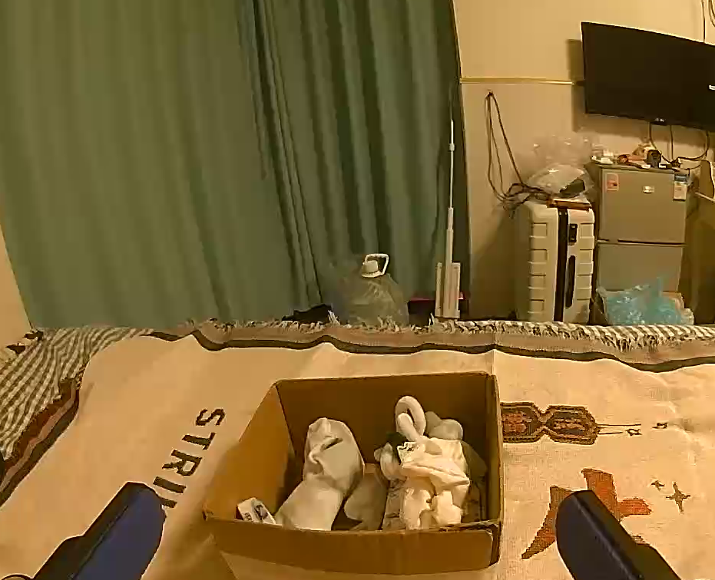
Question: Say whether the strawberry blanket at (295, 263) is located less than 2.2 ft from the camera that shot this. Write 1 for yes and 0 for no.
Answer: Can't see any strawberry blanket.

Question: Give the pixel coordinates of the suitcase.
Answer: (554, 263)

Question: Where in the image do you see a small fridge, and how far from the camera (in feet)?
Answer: (638, 228), 5.3 ft

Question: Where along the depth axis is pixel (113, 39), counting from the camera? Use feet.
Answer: 3.7

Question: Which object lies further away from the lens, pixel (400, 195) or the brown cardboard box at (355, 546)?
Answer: pixel (400, 195)

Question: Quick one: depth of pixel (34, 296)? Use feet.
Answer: 3.1

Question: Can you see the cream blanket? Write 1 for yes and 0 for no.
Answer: 1

